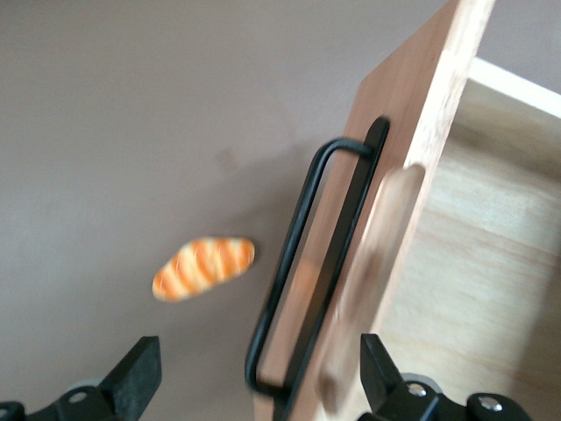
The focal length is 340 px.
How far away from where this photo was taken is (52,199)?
0.424 meters

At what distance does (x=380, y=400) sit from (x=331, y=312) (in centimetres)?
7.0

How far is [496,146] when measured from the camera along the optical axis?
26.3cm

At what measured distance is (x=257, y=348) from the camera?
0.616 feet

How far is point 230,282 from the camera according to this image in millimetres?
460

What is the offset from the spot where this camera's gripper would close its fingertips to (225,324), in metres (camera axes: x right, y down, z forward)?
(-0.066, 0.096, 0.300)

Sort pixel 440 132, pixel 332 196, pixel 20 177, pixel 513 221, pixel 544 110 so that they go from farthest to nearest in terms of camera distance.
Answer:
1. pixel 20 177
2. pixel 513 221
3. pixel 332 196
4. pixel 544 110
5. pixel 440 132

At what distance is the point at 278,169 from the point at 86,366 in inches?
14.28

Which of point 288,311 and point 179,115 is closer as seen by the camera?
point 288,311

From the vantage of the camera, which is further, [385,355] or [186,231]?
[186,231]

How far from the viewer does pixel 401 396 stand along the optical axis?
101mm

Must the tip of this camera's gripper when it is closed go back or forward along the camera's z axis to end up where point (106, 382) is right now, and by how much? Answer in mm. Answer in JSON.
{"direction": "back", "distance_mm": 52}

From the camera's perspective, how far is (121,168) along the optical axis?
431 millimetres

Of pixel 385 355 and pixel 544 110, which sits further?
pixel 544 110

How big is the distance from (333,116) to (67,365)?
1.581 ft

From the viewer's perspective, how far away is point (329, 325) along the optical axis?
0.183 m

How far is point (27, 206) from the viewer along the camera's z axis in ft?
1.381

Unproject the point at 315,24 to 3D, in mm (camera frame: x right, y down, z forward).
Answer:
(42, -252, 445)

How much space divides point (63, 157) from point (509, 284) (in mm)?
501

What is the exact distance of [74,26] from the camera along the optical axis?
1.350 ft

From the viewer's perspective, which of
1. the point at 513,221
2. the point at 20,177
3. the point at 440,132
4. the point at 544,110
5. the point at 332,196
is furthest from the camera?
the point at 20,177

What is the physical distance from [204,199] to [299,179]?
0.421 feet

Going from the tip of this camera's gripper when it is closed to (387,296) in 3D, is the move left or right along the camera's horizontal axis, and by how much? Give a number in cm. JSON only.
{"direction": "right", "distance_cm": 6.4}

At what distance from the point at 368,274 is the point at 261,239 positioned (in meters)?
0.292

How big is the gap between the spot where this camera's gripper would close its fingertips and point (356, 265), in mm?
59

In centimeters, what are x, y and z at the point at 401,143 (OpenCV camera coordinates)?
(6.0, -3.6, 17.1)

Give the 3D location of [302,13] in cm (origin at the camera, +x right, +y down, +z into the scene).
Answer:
(2.6, -26.4, 44.3)
